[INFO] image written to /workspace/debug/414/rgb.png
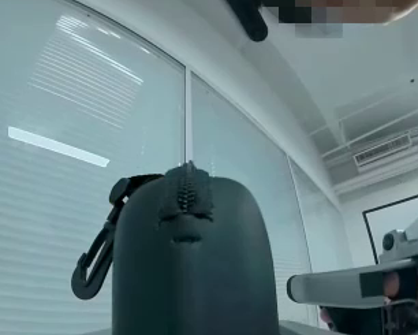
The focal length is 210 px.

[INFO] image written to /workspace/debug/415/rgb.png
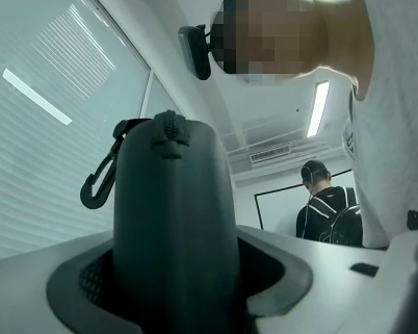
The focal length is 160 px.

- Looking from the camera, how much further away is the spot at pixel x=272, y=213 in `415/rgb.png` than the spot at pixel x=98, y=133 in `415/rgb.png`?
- By about 0.97 metres.
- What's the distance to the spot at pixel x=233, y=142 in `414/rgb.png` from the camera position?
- Somewhere near 1.12 metres.
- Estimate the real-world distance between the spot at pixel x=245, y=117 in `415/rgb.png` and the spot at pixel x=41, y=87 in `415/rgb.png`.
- I'd say 3.02 metres.
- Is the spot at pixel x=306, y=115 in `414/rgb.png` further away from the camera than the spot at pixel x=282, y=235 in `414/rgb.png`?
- Yep
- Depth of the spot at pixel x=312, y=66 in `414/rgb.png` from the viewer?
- The depth is 2.15 metres.
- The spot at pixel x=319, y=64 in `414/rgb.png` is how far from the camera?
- 2.13 metres, roughly.
